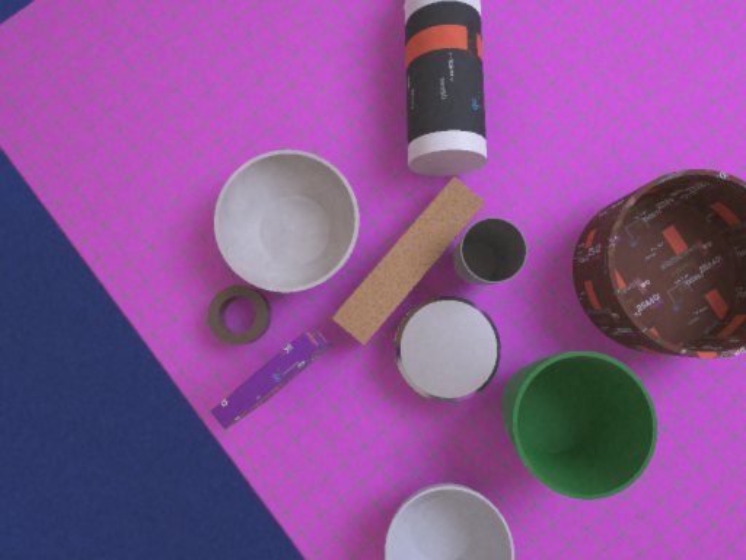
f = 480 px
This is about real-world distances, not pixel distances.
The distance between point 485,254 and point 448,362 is 0.102 m.
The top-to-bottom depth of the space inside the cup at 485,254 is 0.063 m.
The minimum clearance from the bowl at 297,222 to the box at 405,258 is 0.020 m.
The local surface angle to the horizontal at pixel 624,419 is 81°.
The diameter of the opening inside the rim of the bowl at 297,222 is 0.109 m.
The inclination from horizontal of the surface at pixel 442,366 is 0°.
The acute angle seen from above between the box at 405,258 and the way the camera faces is 41°.
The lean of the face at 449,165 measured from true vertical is 0°.
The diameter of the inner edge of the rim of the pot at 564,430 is 0.095 m.
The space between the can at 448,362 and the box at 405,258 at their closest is 0.010 m.
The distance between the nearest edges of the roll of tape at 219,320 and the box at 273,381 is 0.031 m.
